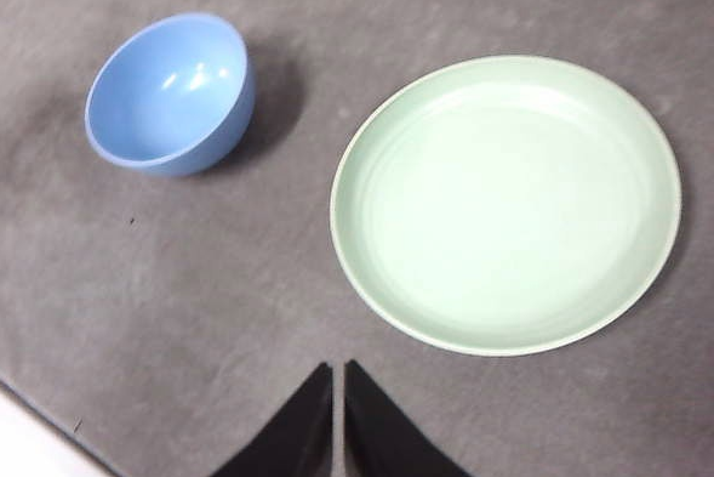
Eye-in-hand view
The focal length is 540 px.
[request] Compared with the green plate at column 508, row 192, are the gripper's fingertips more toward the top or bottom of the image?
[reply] bottom
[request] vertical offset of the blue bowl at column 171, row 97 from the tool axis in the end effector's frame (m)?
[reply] 0.023 meters up
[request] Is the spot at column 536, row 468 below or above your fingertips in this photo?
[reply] below
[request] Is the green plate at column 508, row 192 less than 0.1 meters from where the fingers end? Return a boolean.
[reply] false
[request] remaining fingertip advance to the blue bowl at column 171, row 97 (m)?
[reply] 0.373 meters
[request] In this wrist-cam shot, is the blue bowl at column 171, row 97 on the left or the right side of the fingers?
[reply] left
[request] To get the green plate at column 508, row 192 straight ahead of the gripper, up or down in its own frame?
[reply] down
